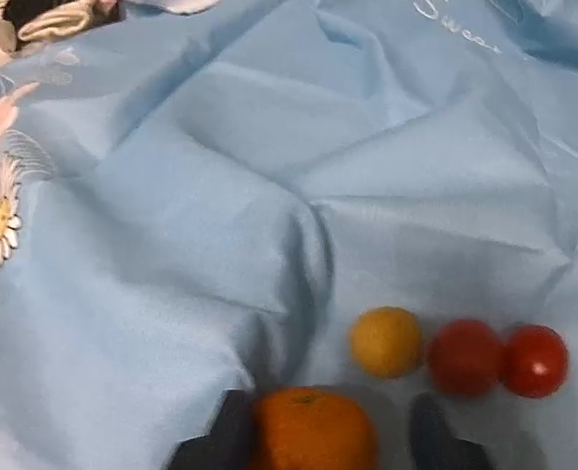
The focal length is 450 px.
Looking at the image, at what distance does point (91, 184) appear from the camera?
0.216m

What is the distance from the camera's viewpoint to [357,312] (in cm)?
16.8

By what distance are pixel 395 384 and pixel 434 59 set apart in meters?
0.241

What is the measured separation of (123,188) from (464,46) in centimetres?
27.7

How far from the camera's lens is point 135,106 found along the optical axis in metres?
0.257

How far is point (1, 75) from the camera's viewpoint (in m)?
0.336

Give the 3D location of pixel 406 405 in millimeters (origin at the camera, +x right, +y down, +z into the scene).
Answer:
(41, 60, 145)

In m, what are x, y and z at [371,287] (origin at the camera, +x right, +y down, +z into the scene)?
(0.032, 0.020, 0.169)

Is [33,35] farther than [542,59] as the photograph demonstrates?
Yes

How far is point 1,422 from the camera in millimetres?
137

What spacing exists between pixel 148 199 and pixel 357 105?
13.8cm

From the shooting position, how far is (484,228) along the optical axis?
0.158 m

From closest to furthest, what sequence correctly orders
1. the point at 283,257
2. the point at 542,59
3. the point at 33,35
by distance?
the point at 283,257 → the point at 542,59 → the point at 33,35

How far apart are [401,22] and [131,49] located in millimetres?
221

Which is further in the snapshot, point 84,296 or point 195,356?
point 84,296

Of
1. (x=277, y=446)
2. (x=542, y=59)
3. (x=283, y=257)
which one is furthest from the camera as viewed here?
(x=542, y=59)

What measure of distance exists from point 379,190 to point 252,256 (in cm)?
6.5

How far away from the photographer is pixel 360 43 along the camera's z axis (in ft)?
0.959

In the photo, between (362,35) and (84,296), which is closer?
(84,296)

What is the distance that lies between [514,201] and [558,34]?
0.841ft

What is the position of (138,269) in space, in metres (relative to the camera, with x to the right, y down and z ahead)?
(-0.055, 0.012, 0.157)

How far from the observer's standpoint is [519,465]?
0.413 ft

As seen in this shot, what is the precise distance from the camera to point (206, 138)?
0.230 meters
